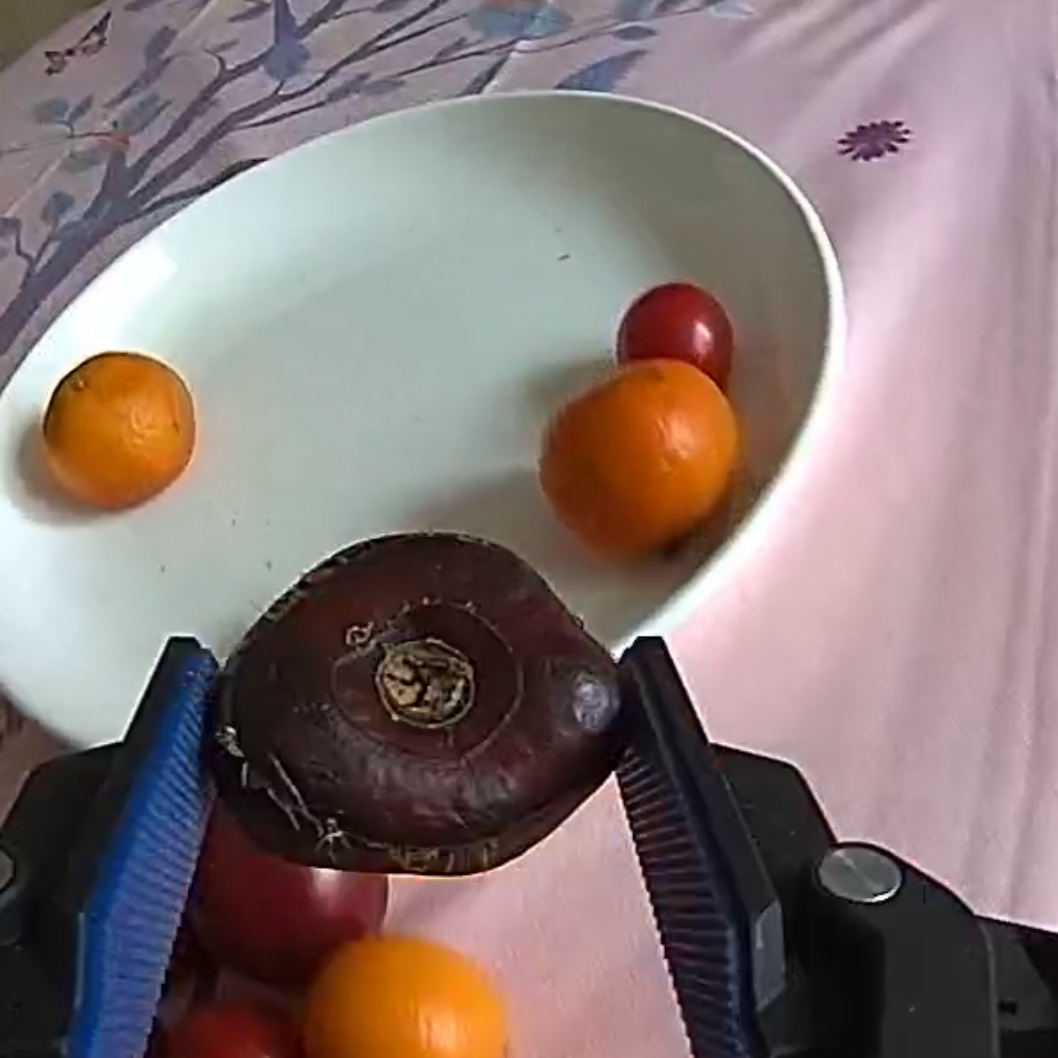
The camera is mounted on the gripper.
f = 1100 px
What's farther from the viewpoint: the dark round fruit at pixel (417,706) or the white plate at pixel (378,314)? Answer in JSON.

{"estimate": "white plate"}

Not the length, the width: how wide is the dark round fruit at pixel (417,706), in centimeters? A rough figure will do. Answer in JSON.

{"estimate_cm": 4}

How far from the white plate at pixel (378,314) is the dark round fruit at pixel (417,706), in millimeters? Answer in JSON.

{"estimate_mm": 253}

